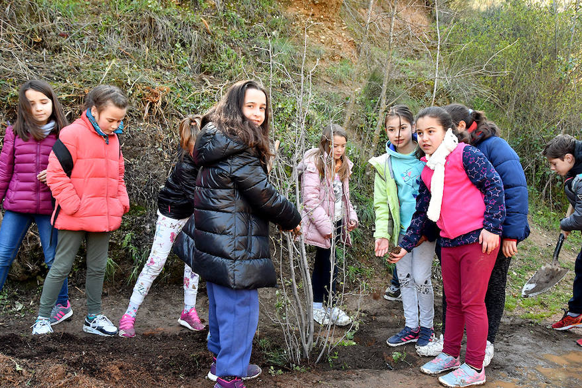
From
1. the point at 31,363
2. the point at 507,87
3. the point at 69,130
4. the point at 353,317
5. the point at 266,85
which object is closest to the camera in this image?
the point at 31,363

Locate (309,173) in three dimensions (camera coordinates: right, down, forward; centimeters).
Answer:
(17, -19, 382)

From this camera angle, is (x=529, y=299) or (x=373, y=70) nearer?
(x=529, y=299)

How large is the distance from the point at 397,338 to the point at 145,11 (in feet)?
19.2

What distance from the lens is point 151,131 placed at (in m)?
5.18

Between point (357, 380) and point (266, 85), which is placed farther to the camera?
point (266, 85)

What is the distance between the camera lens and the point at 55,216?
325cm

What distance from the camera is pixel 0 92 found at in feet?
15.6

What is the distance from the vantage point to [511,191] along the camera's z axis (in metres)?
3.04

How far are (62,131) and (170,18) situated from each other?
4.03m

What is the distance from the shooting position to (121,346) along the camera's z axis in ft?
10.5

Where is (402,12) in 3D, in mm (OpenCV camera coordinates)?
(2708, -4394, 10103)

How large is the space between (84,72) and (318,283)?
3992mm

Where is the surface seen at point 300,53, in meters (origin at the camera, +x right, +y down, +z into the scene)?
(0.17, -2.53, 7.53)

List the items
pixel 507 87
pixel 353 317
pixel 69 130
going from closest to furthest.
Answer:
pixel 69 130
pixel 353 317
pixel 507 87

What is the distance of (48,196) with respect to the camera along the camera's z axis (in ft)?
11.2

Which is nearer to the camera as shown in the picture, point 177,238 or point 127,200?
point 177,238

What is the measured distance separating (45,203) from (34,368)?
1.39 meters

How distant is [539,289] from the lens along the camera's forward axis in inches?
175

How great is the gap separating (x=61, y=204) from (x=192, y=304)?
1347 mm

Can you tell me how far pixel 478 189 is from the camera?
2869 mm

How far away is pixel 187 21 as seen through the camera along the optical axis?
661 centimetres

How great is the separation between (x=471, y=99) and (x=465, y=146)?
19.6ft
